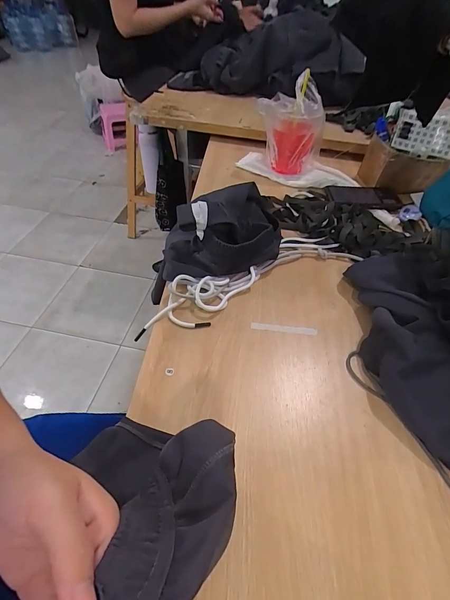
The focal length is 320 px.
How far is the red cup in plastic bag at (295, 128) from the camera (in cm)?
75.6
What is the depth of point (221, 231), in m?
0.510
